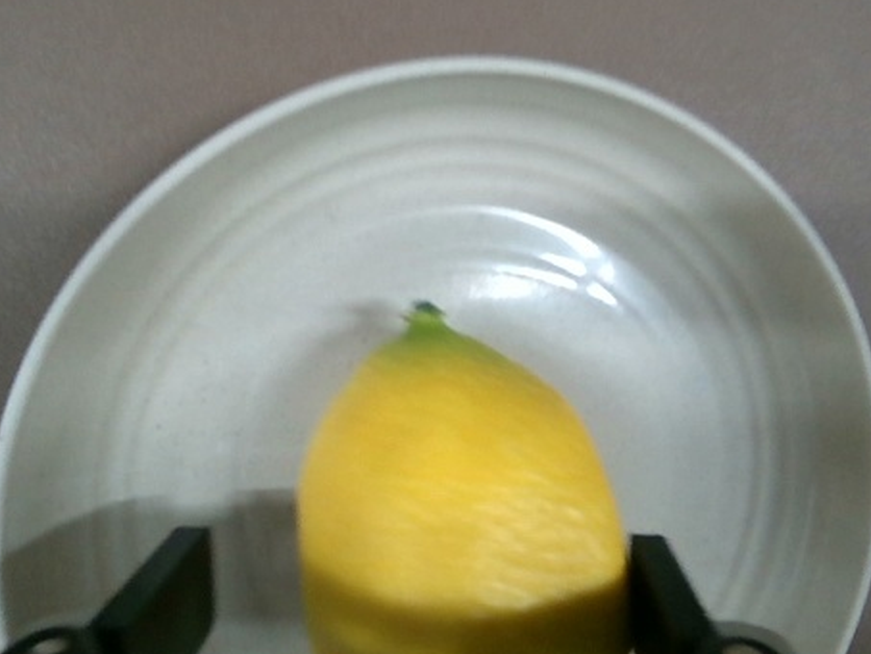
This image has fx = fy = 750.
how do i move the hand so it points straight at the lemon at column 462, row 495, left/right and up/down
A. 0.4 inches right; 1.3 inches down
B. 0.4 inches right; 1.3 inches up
B. 0.4 inches right; 1.3 inches up
